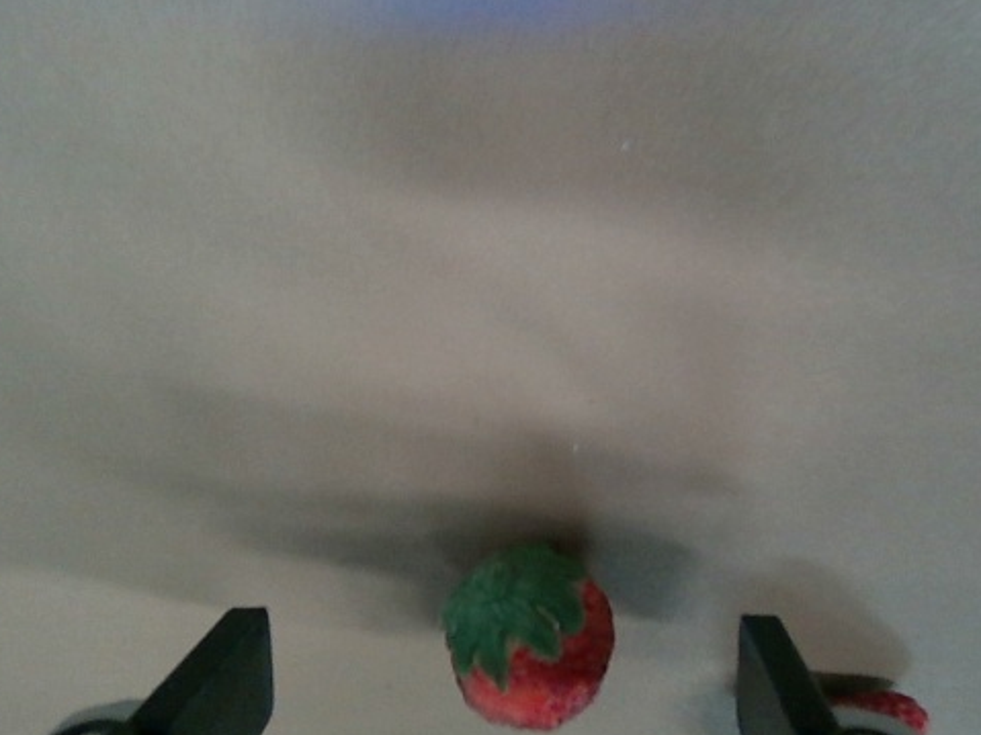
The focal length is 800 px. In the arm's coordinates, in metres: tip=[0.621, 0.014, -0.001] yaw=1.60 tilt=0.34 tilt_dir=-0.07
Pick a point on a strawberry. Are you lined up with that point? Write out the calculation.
Strawberry: pixel (529, 623)
Where the gripper would land: (512, 627)
Gap right in the picture ~ 0.006 m
Gap up in the picture ~ 0.020 m
Picture right, in the arm's axes = (cos(yaw), sin(yaw)) = (cos(1.60), sin(1.60)) = (-0.029, 1.000)
Picture up, in the arm's axes = (-sin(yaw), cos(yaw)) = (-1.000, -0.029)
Move = gap right * picture right + gap up * picture up = 0.006 * (-0.029, 1.000) + 0.020 * (-1.000, -0.029) = (-0.020, 0.005) m
New position = tip + move = (0.621, 0.014) + (-0.020, 0.005) = (0.601, 0.019) m
Distance to move = sqrt((-0.020)**2 + 0.005**2) = 0.021 m
Lined up (within 0.02 m)? 0.021 >= 0.02, so no
